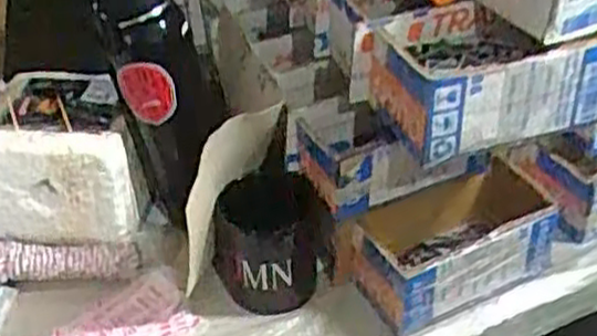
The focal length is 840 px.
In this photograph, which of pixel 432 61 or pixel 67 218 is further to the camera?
pixel 67 218

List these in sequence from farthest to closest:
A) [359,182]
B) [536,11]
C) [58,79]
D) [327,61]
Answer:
[58,79] → [327,61] → [359,182] → [536,11]

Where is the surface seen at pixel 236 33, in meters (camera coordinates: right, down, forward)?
(-0.059, -0.126, 0.789)

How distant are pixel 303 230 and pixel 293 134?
89 millimetres

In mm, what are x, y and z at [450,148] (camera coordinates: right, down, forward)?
(109, -14, 615)

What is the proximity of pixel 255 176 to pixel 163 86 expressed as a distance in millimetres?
113

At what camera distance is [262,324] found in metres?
0.728

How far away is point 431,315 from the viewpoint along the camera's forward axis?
2.314 feet

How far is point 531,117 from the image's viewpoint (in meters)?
0.624

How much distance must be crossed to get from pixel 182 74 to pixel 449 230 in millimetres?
285

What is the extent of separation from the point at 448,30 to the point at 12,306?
0.455m

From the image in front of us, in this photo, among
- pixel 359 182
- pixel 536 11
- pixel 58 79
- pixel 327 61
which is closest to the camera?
pixel 536 11

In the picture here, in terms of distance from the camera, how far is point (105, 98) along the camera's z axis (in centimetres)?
79.7

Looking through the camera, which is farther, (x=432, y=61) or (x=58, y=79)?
(x=58, y=79)

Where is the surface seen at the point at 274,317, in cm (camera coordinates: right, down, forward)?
(-2.1, 13.0, 73.3)

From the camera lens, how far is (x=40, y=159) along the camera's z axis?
0.748 m

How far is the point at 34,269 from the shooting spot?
77.0cm

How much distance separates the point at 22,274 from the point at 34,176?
0.303 ft

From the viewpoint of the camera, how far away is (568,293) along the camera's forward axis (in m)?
0.756

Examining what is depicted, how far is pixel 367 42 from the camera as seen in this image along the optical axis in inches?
25.50

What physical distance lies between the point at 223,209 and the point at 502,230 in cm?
23.3

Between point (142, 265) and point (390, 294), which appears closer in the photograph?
point (390, 294)

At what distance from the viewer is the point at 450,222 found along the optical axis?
0.785m
